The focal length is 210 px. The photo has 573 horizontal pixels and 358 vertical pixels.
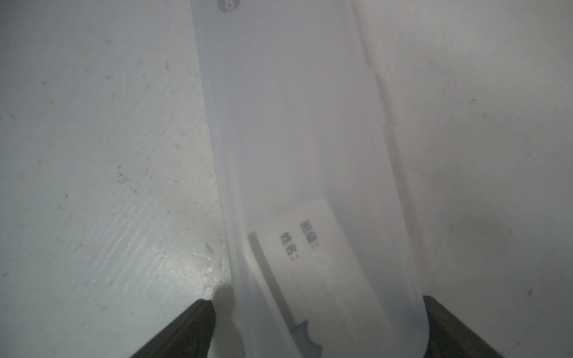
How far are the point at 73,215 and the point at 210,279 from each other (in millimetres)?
79

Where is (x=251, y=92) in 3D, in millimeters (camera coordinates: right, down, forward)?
(-19, -44, 114)

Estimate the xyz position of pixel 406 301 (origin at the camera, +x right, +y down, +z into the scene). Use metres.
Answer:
(0.056, 0.053, 0.095)

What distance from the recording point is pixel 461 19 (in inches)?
4.41

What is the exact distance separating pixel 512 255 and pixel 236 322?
13.4 cm

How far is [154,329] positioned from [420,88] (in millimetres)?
174

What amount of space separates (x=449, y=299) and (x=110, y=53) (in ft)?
0.696

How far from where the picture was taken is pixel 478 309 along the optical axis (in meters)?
0.092

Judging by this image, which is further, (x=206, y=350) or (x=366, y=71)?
(x=366, y=71)

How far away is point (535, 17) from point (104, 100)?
0.775 ft

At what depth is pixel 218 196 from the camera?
0.106 meters

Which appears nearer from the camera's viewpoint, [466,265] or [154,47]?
[466,265]

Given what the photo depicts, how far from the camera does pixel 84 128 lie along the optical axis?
0.115 meters

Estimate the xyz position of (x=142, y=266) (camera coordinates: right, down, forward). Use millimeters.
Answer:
(-71, 40, 103)

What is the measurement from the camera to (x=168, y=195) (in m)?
0.108

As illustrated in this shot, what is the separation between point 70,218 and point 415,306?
6.88 inches

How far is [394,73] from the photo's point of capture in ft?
0.363

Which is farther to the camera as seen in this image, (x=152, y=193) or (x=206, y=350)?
(x=152, y=193)

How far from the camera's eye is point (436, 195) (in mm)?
101

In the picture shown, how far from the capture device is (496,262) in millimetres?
94

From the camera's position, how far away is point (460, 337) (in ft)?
0.206
